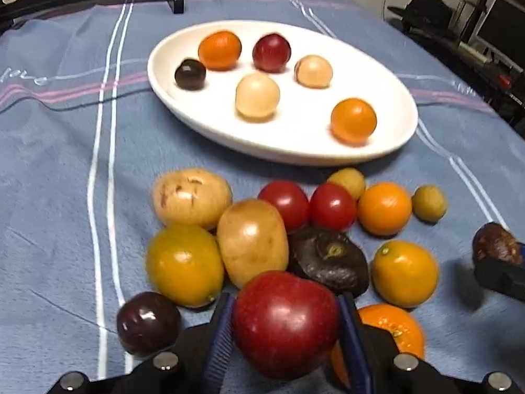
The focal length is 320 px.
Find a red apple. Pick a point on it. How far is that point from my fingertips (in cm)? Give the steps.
Where the fingertips would meet: pixel (283, 302), depth ≈ 13.1 cm
Red apple: pixel (284, 323), depth ≈ 9.8 cm
Forward = object depth - fingertip depth = 9.8 - 13.1 = -3.3 cm
Right of the fingertips ≈ 0.1 cm
Down from the fingertips ≈ -0.2 cm
Distance = √(forward² + right² + down²) = √((-3.3)² + 0.1² + (-0.2)²) = 3.3 cm
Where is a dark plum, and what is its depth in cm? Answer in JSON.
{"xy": [148, 323], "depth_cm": 12.5}
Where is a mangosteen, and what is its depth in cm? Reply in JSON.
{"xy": [495, 244], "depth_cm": 15.5}
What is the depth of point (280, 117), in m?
0.266
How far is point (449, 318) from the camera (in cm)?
17.9
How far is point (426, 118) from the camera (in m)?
0.334
